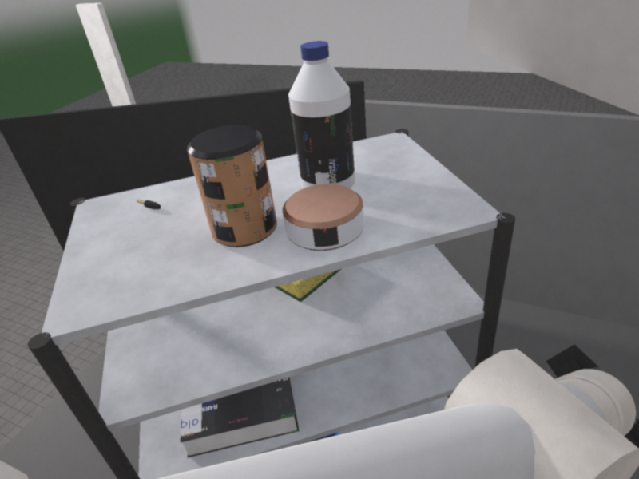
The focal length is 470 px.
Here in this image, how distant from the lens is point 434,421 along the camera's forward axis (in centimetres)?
32.8

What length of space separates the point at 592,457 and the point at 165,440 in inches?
20.20

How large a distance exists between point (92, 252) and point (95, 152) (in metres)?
0.37

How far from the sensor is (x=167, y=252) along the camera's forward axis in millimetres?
505

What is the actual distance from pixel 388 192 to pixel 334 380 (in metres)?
0.29

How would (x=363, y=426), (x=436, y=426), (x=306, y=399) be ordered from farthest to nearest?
(x=363, y=426) > (x=306, y=399) > (x=436, y=426)

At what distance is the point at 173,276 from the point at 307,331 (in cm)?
18.4

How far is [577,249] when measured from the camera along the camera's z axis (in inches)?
44.30

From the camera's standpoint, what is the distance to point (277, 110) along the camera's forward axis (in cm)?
77.8

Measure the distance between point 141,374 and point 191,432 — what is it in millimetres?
107

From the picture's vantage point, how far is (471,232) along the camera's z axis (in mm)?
493

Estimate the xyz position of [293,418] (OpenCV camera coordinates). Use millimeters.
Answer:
(-33, 230, 602)

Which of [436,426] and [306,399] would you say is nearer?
[436,426]

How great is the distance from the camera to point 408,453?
11.71 inches

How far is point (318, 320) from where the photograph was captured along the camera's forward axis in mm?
589

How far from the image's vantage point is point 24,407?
1906mm

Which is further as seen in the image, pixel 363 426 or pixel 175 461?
pixel 363 426

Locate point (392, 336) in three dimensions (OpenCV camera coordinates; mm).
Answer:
(86, 115, 555)

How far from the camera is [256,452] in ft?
1.96

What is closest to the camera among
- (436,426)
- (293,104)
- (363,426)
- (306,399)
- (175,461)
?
(436,426)

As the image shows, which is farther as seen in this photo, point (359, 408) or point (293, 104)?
point (359, 408)

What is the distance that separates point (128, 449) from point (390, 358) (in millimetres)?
465

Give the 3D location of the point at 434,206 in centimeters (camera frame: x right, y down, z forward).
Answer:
(12.9, -3.7, 52.7)
